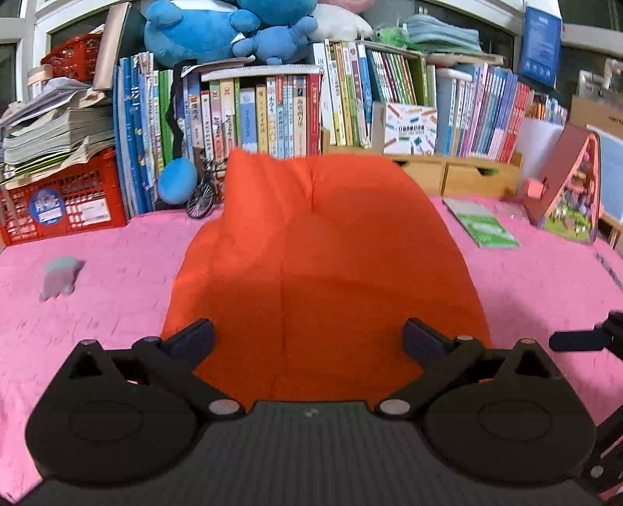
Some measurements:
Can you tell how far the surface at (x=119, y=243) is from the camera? The camera is 38.6 centimetres from the surface at (x=119, y=243).
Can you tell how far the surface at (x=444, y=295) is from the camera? The camera is 16.3 centimetres from the surface at (x=444, y=295).
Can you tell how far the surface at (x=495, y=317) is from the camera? The camera is 27.1 centimetres from the surface at (x=495, y=317).
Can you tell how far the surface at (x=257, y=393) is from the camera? The camera is 12.9 centimetres from the surface at (x=257, y=393).
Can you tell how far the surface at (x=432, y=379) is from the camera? The camera is 7.1 centimetres from the surface at (x=432, y=379).
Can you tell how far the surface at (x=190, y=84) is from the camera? The camera is 39.5 centimetres from the surface at (x=190, y=84).
